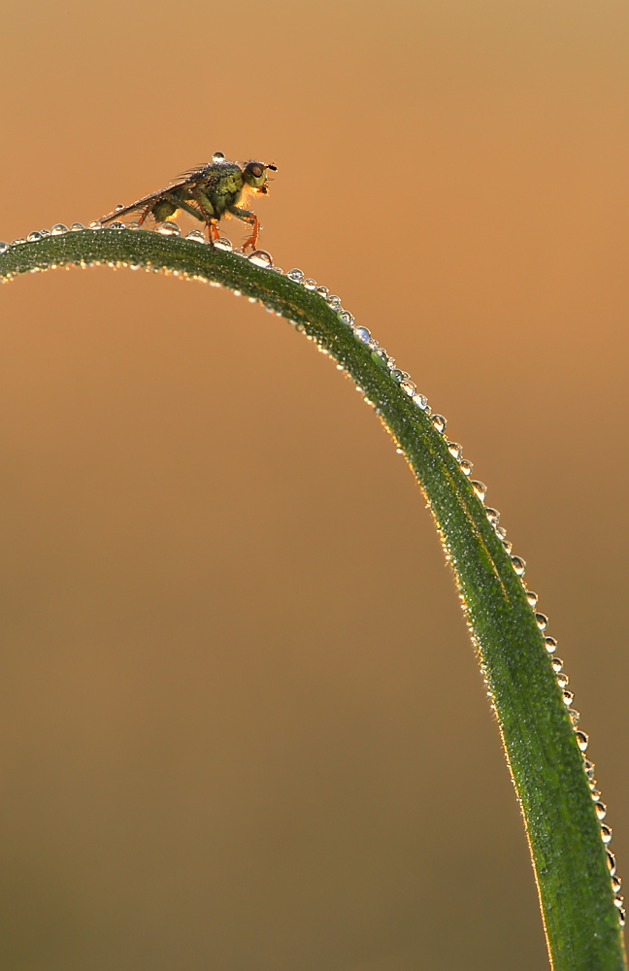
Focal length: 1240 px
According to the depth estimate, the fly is 0.07 metres from the camera.
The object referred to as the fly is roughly 0.01 metres long.
